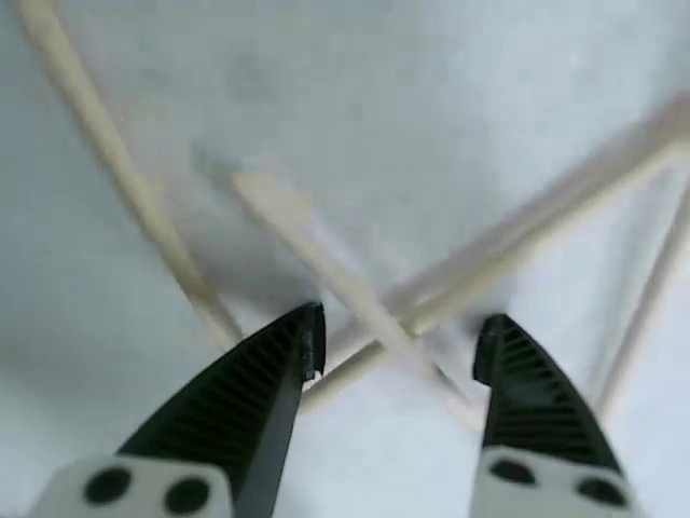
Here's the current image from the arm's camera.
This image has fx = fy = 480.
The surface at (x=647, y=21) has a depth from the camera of 3 inches.
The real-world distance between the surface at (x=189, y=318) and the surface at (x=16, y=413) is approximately 3 inches.
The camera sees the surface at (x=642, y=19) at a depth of 3 inches.
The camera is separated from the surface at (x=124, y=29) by 3 inches.
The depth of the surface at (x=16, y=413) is 6 inches.
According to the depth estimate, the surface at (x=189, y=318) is 5 inches from the camera.
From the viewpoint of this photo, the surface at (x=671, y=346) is 5 inches away.
